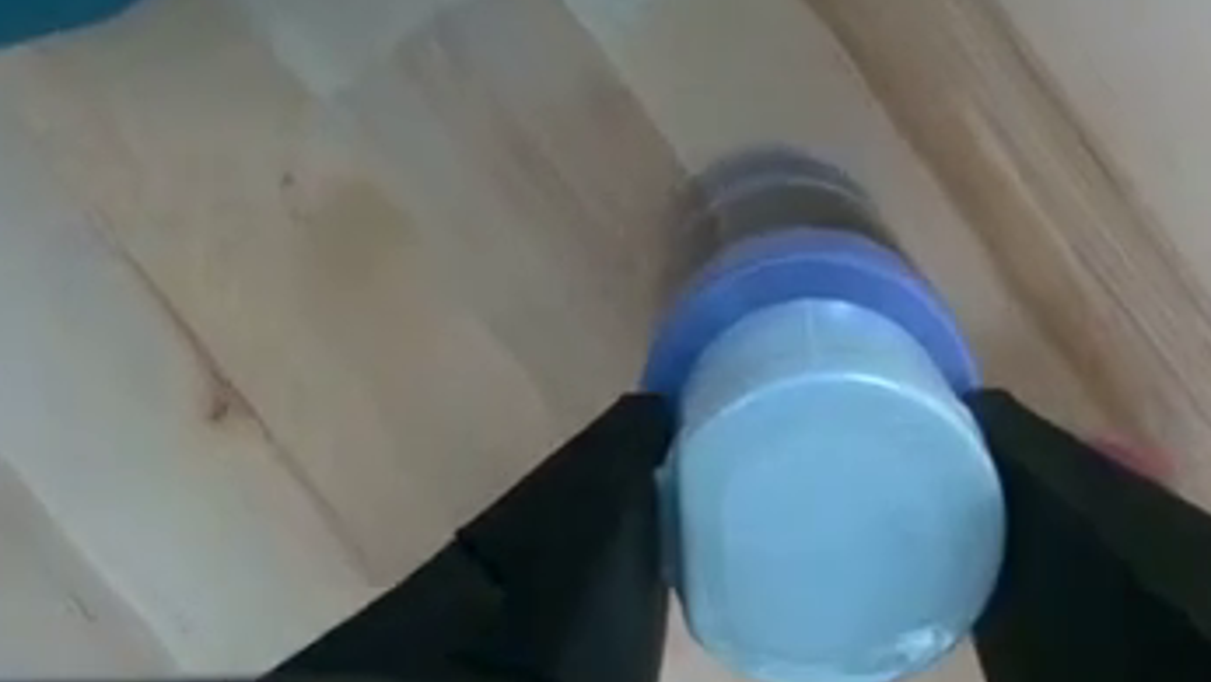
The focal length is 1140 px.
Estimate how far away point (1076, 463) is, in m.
0.088
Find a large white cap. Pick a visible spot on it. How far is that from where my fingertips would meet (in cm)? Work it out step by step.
Where the fingertips would meet: at (834, 453), depth ≈ 10.9 cm
Large white cap: at (838, 494), depth ≈ 8.9 cm
Ahead = object depth - fingertip depth = 8.9 - 10.9 = -2.0 cm
Right of the fingertips ≈ -0.2 cm
Down from the fingertips ≈ 0.0 cm
Straight-line distance = sqrt(ahead^2 + right^2 + down^2) = sqrt((-2.0)^2 + (-0.2)^2 + 0.0^2) = 2.0 cm
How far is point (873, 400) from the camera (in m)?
0.088
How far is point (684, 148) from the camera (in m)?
0.187
